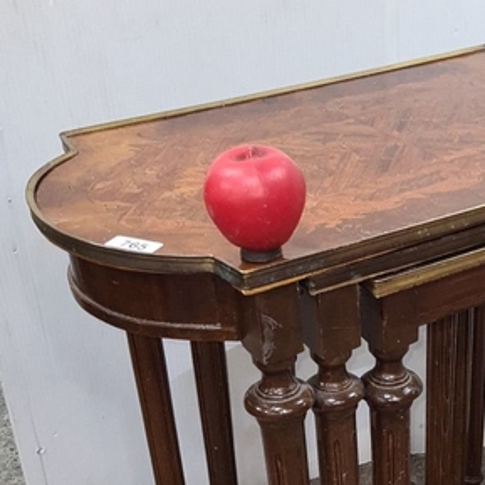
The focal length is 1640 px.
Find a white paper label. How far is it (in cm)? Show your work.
Pixel: (135, 244)
Edges: (106, 242), (161, 245)
Span in the image = √((161 - 106)² + (245 - 242)²) = 55 px
True span ≈ 4.5 cm
Distance = focal length × true span / span in the image = 1640 × 4.5 / 55 = 134.2 cm
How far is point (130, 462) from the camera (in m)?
1.950
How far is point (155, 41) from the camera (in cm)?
172.3
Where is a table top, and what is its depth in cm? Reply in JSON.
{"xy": [375, 156], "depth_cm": 149.0}
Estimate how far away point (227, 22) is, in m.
1.752
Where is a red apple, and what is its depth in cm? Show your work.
Pixel: (255, 198)
Edges: (242, 146), (269, 257)
Span in the image = √((269 - 242)² + (257 - 146)²) = 114 px
True span ≈ 8.6 cm
Distance = focal length × true span / span in the image = 1640 × 8.6 / 114 = 123.7 cm
